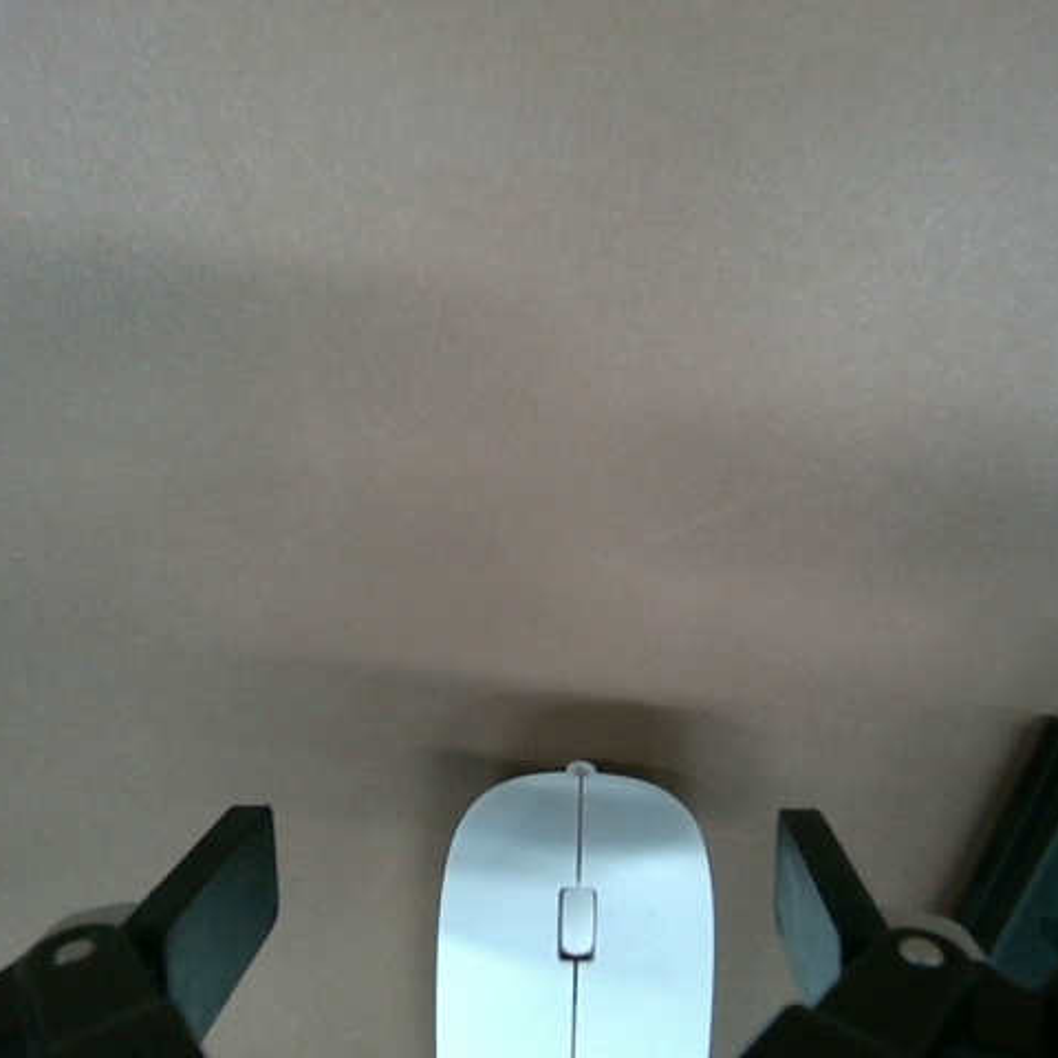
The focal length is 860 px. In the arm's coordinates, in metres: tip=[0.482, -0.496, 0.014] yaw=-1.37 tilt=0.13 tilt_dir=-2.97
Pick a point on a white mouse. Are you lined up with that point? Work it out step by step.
White mouse: at (574, 924)
Going straight down, the gripper lands at: (526, 857)
Offset right in the image ≈ 0.009 m
Offset up in the image ≈ -0.013 m
Image right, in the arm's axes = (cos(yaw), sin(yaw)) = (cos(-1.37), sin(-1.37)) = (0.199, -0.980)
Image up, in the arm's axes = (-sin(yaw), cos(yaw)) = (0.980, 0.199)
Move = offset right × image right + offset up × image up = 0.009 × (0.199, -0.980) + (-0.013) × (0.980, 0.199) = (-0.011, -0.011) m
Goal = tip + move = (0.482, -0.496) + (-0.011, -0.011) = (0.471, -0.507) m
Distance to move = √((-0.011)² + (-0.011)²) = 0.016 m
Lined up (within 0.02 m)? 0.016 < 0.02, so yes
